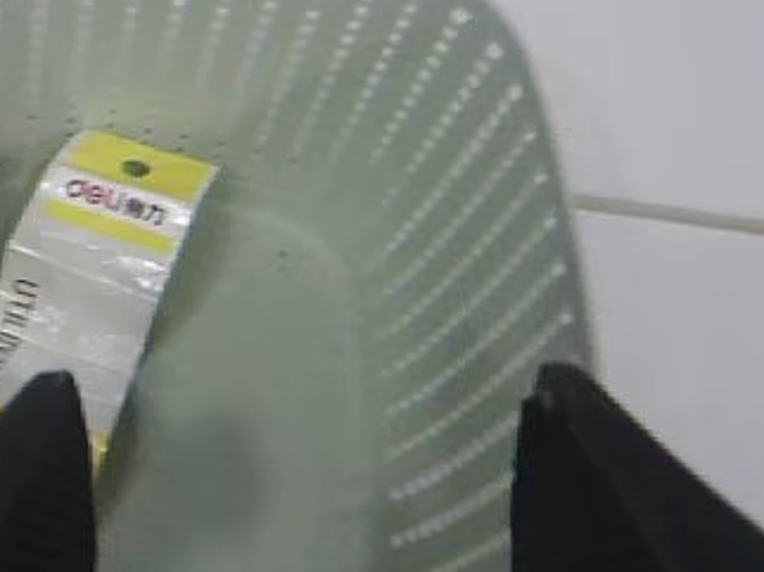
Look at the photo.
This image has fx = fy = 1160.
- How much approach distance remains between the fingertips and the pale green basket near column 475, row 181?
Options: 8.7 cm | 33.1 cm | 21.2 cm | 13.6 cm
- 13.6 cm
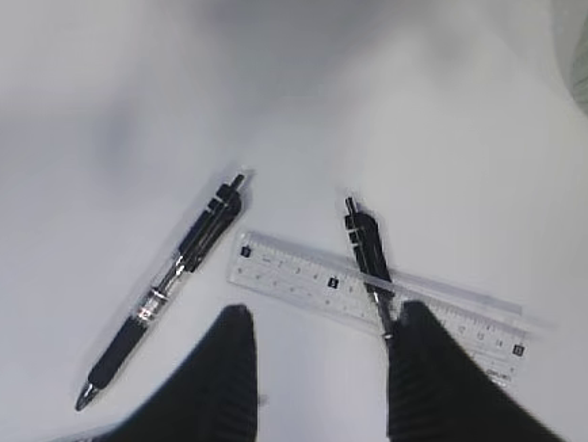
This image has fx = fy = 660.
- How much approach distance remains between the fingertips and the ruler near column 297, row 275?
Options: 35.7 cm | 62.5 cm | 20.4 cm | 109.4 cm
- 20.4 cm
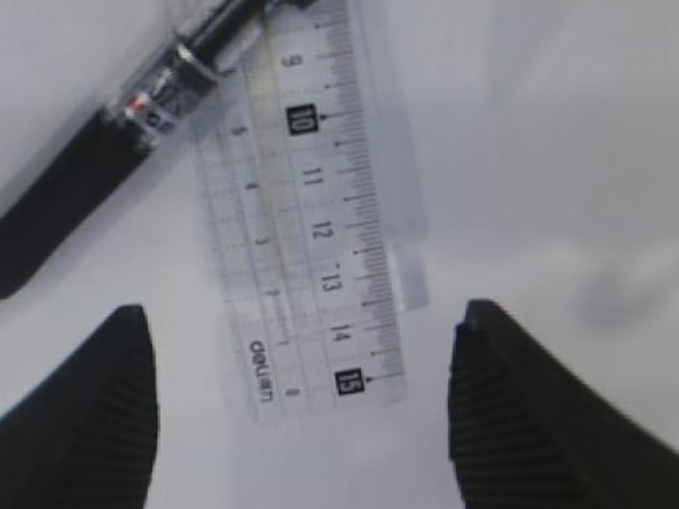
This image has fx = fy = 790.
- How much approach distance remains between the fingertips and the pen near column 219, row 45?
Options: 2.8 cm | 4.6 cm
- 2.8 cm
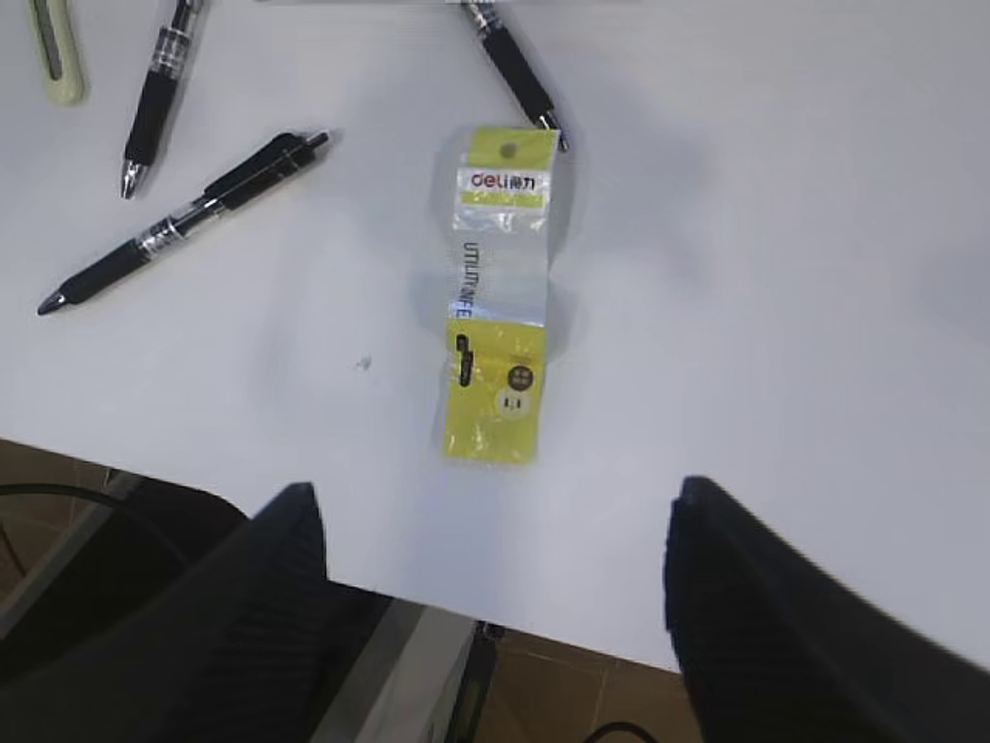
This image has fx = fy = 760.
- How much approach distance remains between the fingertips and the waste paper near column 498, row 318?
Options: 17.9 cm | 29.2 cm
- 17.9 cm
